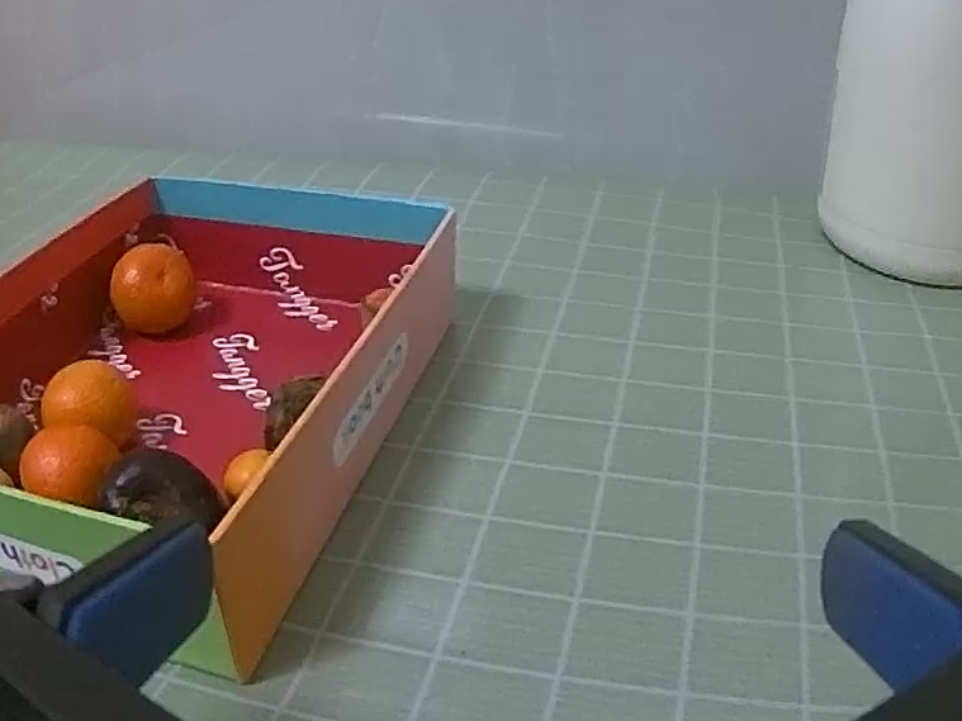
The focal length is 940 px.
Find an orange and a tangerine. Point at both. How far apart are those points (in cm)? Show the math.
Orange: pixel (151, 287), depth ≈ 39.4 cm
Tangerine: pixel (88, 395), depth ≈ 31.3 cm
Gap across the image ≈ 4.2 cm
Depth gap = 39.4 − 31.3 = 8.1 cm
Total distance = √(gap across the image² + depth gap²) = √(4.2² + 8.1²) = 9.1 cm
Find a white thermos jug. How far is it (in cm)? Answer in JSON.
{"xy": [947, 47], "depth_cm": 41.9}
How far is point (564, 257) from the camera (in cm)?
50.0
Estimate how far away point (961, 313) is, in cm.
45.2
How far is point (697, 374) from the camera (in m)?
0.40
